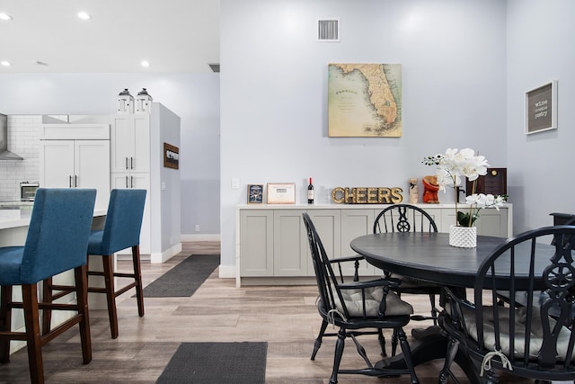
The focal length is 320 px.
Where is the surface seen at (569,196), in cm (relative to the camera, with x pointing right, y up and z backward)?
(253, -4, -291)

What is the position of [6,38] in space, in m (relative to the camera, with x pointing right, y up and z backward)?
(-4.29, 2.35, -4.96)

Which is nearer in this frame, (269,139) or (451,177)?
(451,177)

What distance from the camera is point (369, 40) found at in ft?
12.5

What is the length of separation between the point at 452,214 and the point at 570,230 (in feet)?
8.40

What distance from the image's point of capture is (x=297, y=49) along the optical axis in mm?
3789

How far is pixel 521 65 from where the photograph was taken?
3539mm

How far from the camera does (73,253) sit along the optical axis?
5.96 ft

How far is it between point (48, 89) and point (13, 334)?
6.64m

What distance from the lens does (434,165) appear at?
381 centimetres

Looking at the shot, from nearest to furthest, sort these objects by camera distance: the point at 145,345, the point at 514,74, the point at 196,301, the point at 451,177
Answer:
1. the point at 451,177
2. the point at 145,345
3. the point at 196,301
4. the point at 514,74

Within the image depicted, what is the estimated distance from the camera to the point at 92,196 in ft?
6.31

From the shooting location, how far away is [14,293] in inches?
82.7

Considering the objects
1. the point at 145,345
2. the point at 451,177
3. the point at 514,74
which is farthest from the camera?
the point at 514,74

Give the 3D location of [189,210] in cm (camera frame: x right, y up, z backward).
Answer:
(-202, -39, -666)

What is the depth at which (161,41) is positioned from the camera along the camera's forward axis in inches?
200

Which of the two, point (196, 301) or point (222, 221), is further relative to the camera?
point (222, 221)

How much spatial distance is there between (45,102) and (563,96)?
8235 mm

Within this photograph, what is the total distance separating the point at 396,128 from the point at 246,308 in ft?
8.39

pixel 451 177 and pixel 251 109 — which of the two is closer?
pixel 451 177

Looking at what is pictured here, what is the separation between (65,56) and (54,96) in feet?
4.19

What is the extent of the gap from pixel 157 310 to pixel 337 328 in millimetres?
1543

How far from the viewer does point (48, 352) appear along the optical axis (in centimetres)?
207
